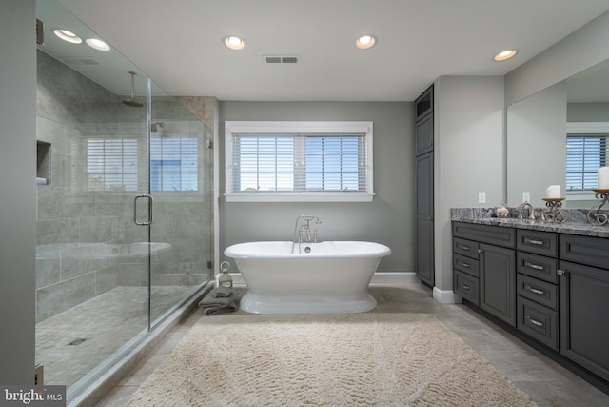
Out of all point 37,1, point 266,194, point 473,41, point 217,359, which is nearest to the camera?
point 37,1

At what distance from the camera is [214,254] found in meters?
3.31

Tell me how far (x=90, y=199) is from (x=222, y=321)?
5.02 feet

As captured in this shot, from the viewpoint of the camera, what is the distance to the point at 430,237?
2.99 m

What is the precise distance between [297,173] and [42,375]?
279cm

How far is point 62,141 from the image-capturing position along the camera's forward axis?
2074mm

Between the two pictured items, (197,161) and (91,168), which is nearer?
(91,168)

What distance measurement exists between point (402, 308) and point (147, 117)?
117 inches

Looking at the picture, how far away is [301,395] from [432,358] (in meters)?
0.94

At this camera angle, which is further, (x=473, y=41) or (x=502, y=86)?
(x=502, y=86)

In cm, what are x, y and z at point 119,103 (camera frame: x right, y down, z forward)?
(-163, -88, 226)

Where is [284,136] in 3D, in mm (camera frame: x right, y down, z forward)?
(-276, -897, 3457)

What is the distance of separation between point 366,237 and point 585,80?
95.5 inches

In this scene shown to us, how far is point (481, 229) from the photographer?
2346 millimetres

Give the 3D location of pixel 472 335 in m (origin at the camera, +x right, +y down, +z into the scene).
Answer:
(1.35, 1.06, 2.07)

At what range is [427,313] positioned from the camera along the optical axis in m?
2.48

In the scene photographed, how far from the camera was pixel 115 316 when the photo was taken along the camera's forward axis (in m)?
1.95

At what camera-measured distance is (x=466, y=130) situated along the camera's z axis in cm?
274

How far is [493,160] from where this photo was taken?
273 cm

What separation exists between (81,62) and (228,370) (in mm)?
2503

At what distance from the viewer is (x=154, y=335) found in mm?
1965

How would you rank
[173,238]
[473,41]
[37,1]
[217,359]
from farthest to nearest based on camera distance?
[173,238]
[473,41]
[217,359]
[37,1]

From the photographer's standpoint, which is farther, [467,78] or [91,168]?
[467,78]
